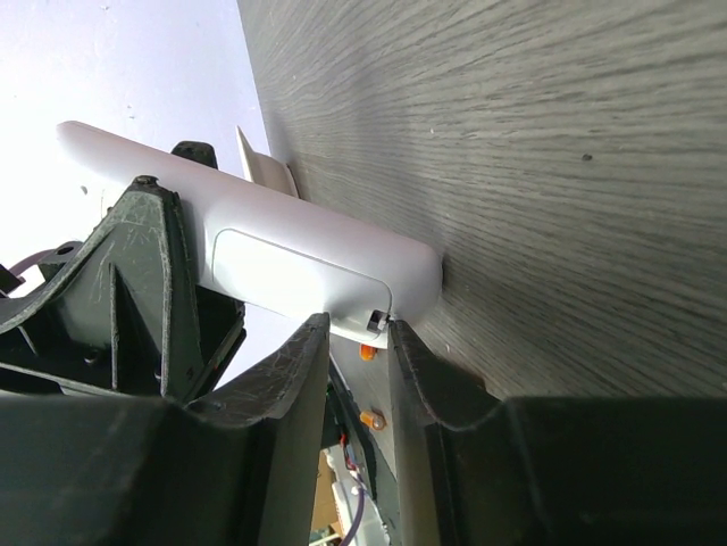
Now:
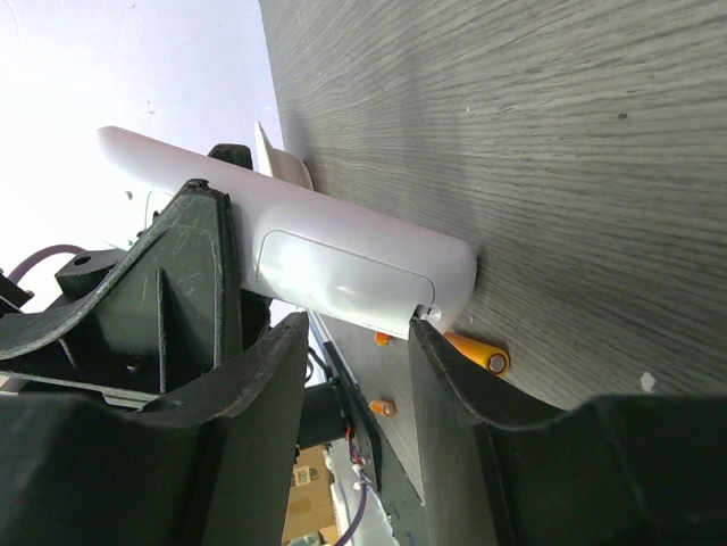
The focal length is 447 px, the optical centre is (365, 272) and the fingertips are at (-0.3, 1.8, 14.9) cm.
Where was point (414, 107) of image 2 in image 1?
[381, 122]
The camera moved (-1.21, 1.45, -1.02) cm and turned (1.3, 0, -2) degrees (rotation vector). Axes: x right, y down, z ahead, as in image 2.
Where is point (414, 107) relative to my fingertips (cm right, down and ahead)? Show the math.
Same point in image 1: (381, 122)
Lens distortion: small
Corrected for the turn = (381, 122) rotated by (-1.3, 0, 2) degrees = (386, 134)
Shift in x = 386 - 414 = -28 px
Pixels from centre = 386 - 365 = 21 px
Depth = (focal length * move right - pixels from centre * move ahead) / shift = (447 * (-1.21) - 21 * (-1.02)) / (-28) = (-540.87 - (-21.42)) / (-28) = -519.45 / (-28) = 18.6 cm
Right of the camera = (x - centre x) * depth / focal length = (414 - 365) * 18.6 / 447 = 2.0 cm
Down from the camera = (y - centre y) * depth / focal length = (107 - 272) * 18.6 / 447 = -6.9 cm
From the fingertips = (right, down, depth) - fingertips = (2.0, -6.9, 18.6) - (-0.3, 1.8, 14.9) = (2.3, -8.7, 3.7) cm
Between the fingers? no
